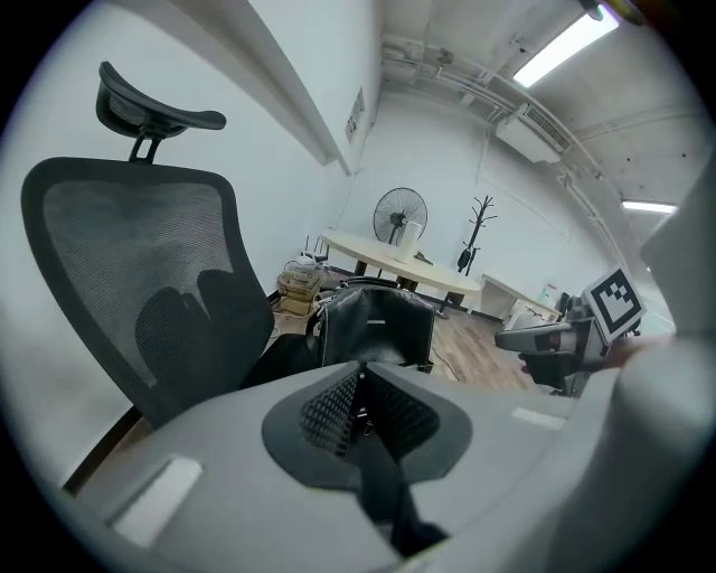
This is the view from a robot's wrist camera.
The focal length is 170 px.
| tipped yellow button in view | no |
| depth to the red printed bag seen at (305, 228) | no red printed bag in view |
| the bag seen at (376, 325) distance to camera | 0.3 m |
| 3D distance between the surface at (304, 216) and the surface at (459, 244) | 2.1 m |
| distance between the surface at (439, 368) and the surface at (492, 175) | 2.8 m |
